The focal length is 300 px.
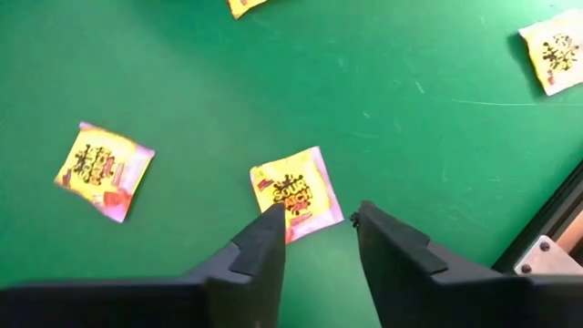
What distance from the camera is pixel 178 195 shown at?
309 mm

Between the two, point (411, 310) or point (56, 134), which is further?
point (56, 134)

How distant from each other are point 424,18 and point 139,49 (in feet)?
1.035

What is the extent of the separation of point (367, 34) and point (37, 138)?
0.371 metres

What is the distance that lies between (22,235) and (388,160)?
390 millimetres

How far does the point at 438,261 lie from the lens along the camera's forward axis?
0.206 feet

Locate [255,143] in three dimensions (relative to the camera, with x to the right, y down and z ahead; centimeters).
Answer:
(-4.4, -2.2, 31.5)

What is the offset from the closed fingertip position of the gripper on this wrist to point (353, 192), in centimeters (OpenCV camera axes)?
(5.0, 1.2, 20.7)

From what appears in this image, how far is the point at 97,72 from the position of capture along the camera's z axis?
313 millimetres

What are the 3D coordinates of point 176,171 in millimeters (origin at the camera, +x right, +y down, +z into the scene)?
(-127, 8, 310)

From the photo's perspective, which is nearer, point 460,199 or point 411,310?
point 411,310

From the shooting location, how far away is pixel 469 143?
1.062ft

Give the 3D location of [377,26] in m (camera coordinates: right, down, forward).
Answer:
(0.090, -0.153, 0.327)

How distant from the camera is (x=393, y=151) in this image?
32.0cm

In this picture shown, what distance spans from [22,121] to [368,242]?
0.386 meters

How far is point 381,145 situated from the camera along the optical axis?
0.320 m

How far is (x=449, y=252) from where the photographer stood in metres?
0.067

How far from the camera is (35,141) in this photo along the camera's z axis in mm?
307

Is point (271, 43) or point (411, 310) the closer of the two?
point (411, 310)

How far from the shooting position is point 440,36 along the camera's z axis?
0.329 meters

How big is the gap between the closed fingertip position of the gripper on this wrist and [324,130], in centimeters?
21.7

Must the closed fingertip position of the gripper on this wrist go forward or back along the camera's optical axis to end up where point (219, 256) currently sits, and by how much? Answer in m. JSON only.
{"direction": "back", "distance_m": 0.045}

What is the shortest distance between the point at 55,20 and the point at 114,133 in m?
0.140

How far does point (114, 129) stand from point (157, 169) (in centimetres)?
6.3

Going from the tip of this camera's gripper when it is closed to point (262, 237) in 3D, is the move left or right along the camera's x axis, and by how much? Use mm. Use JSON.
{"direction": "left", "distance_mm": 19}
